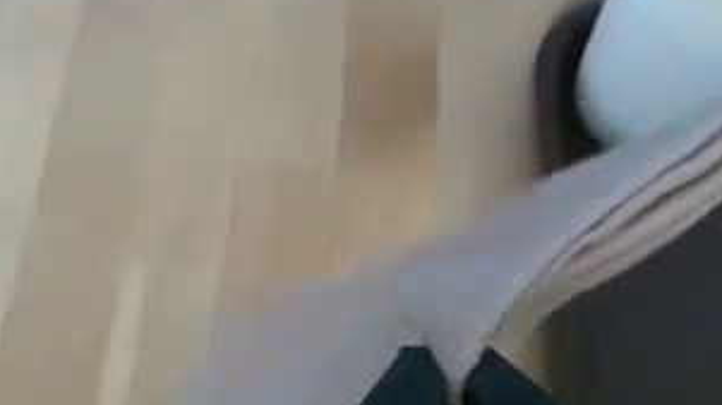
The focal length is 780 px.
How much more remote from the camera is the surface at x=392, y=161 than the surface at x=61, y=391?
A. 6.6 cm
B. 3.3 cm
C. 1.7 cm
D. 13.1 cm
A.

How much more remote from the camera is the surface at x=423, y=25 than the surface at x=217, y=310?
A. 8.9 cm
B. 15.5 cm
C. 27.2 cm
A.

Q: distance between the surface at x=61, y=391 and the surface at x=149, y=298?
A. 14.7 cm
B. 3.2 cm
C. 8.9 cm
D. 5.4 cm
D.

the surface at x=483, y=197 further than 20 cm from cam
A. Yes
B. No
A.

